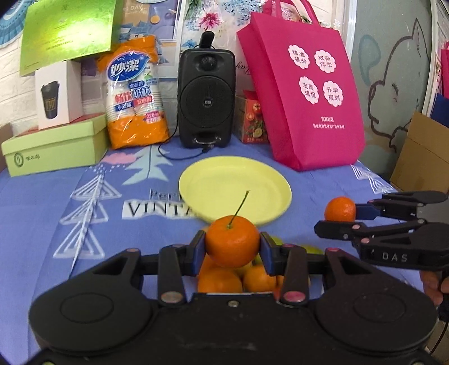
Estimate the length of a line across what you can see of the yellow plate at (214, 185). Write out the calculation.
Actual size ≈ 18.4 cm
Edges: (179, 186), (291, 193)
Size in the image = sqrt((291 - 179)^2 + (193 - 186)^2) = 112 px
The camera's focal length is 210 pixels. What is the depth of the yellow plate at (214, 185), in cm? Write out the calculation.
Depth = focal length * actual size / size in the image = 210 * 18.4 / 112 = 34.5 cm
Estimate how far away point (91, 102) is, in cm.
43.6
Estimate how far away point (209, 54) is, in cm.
38.5
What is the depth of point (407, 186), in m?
0.835
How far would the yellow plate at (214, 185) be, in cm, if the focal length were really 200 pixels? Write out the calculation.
Depth = focal length * actual size / size in the image = 200 * 18.4 / 112 = 32.9 cm
